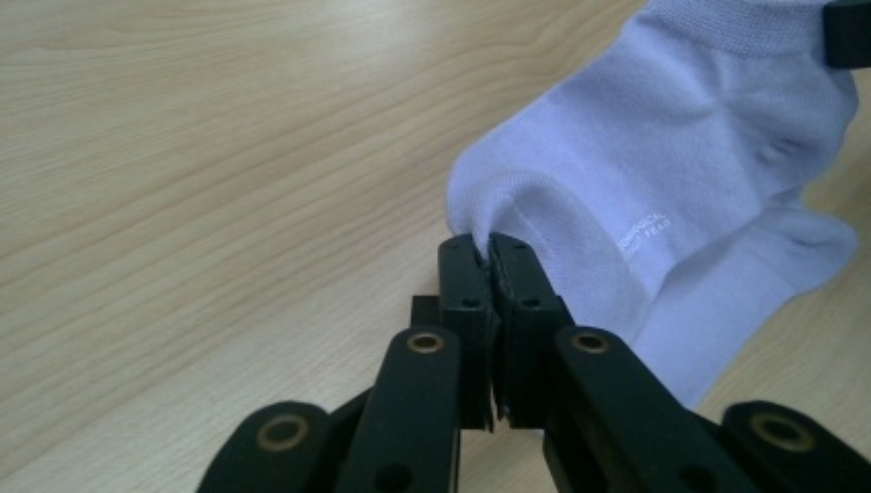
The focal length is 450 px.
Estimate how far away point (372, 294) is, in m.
0.177
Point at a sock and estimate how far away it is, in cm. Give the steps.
Location: (639, 163)
Opposite edges: (592, 65), (736, 228)
Apparent size = sqrt((736 - 592)**2 + (228 - 65)**2) = 217 px
Real size ~ 7.5 cm
Depth = focal length * real size / apparent size = 450 * 7.5 / 217 = 15.6 cm
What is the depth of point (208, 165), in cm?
19.3
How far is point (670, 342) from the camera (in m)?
0.183
